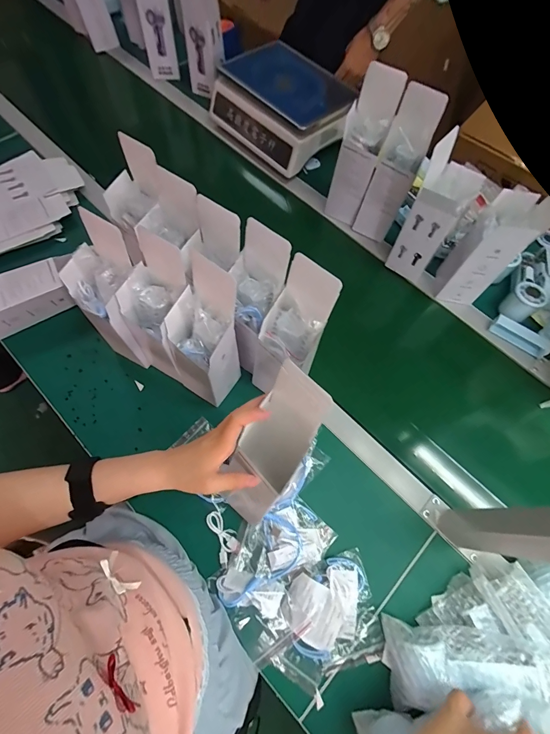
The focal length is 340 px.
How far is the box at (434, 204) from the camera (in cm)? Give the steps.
Edge pixels: (458, 127), (387, 268)
Physical span ≈ 27.6 cm
Span in pixels = √((458 − 387)² + (268 − 127)²) = 158 px
Distance from the camera = focal length × physical span / span in pixels = 340 × 27.6 / 158 = 59.4 cm
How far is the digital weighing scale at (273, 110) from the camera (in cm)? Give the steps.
Edge pixels: (223, 62), (331, 143)
Physical span ≈ 31.3 cm
Span in pixels = √((331 − 223)² + (143 − 62)²) = 135 px
Distance from the camera = focal length × physical span / span in pixels = 340 × 31.3 / 135 = 78.8 cm
